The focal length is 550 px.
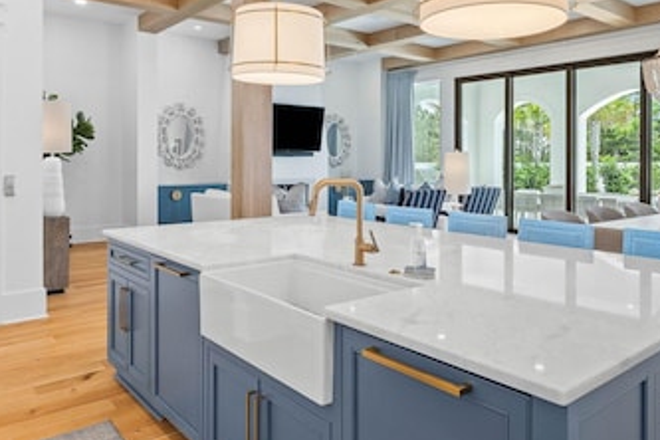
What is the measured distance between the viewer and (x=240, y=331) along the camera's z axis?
192 centimetres

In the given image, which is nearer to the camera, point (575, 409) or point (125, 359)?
point (575, 409)

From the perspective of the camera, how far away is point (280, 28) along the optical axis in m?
2.69

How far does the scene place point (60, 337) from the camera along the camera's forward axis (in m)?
3.99

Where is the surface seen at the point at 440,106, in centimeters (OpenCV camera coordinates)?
(200, -206, 964)

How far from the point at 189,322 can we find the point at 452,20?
61.6 inches

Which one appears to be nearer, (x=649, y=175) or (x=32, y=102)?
(x=32, y=102)

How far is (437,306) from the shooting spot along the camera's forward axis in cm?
155

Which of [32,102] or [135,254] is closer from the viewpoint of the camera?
[135,254]

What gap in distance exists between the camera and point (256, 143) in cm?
495

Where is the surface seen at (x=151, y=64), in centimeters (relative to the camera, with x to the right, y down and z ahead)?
(-256, -228, 795)

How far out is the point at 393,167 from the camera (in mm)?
10293

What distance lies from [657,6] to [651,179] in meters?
2.19

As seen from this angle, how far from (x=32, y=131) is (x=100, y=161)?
13.8 ft

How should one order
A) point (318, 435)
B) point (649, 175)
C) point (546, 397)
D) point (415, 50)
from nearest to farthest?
point (546, 397) < point (318, 435) < point (649, 175) < point (415, 50)

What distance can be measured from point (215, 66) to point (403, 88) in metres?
3.44

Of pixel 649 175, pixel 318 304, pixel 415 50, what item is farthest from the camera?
pixel 415 50

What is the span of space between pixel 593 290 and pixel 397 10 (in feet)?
17.7

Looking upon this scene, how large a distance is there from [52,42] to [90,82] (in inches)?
28.0

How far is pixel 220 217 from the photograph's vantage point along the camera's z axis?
6752 mm

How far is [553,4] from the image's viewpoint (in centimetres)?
157

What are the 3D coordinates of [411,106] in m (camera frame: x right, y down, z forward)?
(1.51, -2.12, 9.97)

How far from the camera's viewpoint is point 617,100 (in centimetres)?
737
